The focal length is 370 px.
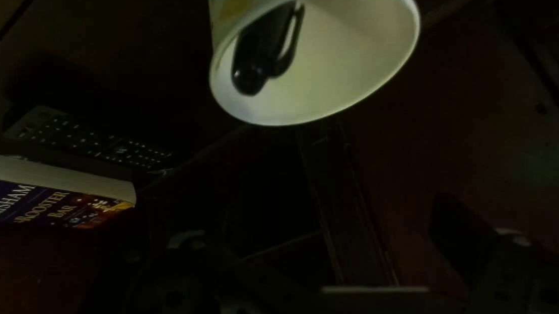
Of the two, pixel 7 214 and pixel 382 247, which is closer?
pixel 382 247

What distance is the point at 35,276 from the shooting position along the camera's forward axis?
45.7 cm

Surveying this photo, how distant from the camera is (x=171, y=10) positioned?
24.9 cm

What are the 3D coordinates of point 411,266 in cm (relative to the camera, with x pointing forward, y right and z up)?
(31.6, 11.1, -9.3)

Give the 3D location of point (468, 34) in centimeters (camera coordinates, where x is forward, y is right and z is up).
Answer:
(31.3, 15.6, 10.1)

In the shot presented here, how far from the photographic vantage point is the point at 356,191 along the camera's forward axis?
0.348 metres

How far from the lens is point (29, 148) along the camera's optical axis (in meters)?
0.347

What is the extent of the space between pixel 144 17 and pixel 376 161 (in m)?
0.224

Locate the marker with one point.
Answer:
(258, 53)

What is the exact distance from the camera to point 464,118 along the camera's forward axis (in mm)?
308

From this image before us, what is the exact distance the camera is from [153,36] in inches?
10.43

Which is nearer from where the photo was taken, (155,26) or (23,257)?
(155,26)

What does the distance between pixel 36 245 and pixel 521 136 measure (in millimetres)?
544

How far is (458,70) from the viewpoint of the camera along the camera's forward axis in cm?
31.4

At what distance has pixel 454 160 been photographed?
308mm

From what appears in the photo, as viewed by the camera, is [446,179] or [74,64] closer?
[74,64]

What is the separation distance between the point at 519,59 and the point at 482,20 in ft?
0.142

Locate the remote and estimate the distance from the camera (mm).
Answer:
(87,139), 323 mm

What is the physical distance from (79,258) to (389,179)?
1.425 feet
